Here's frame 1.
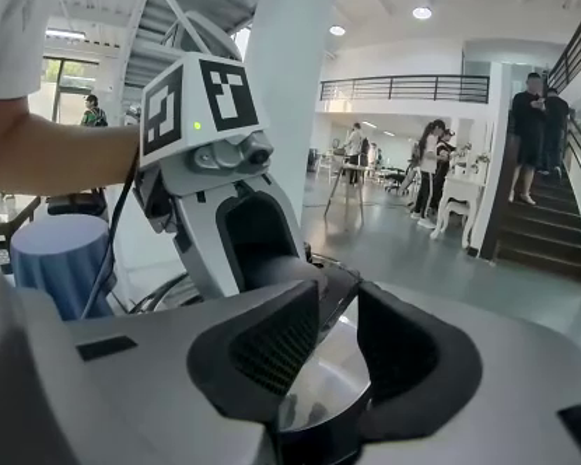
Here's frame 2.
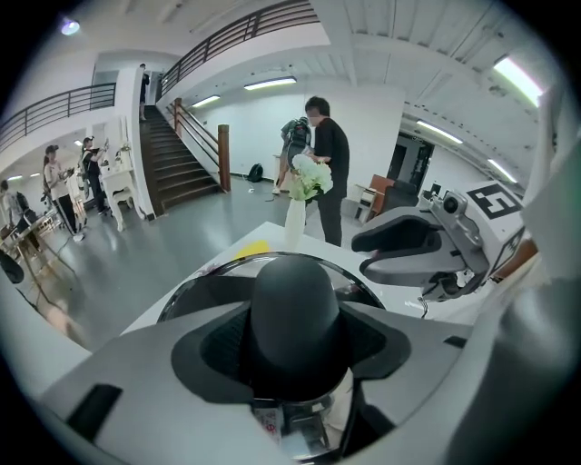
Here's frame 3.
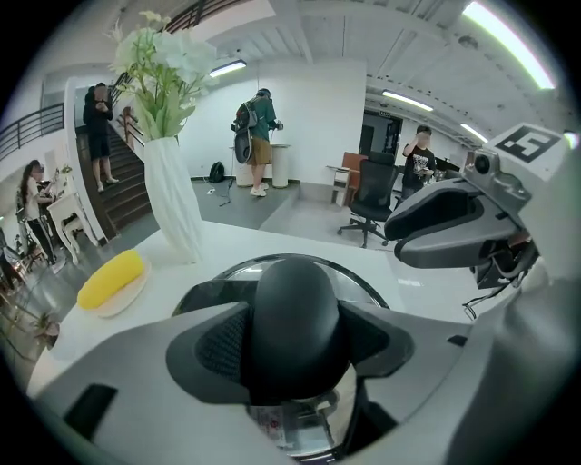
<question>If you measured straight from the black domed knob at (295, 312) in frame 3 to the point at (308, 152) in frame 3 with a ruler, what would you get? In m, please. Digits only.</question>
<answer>2.81</answer>
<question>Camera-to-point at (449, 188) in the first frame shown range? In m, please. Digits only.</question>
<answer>1.96</answer>
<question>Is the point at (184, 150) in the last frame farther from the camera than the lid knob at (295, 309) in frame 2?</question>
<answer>Yep.</answer>
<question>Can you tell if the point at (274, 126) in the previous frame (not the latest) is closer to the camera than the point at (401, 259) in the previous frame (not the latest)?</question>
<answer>Nope.</answer>
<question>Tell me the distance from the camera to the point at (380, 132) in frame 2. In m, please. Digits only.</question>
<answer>2.01</answer>
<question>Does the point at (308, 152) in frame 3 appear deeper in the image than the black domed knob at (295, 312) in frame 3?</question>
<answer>Yep.</answer>
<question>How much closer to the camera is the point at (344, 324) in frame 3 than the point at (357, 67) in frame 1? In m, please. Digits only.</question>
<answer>5.25</answer>
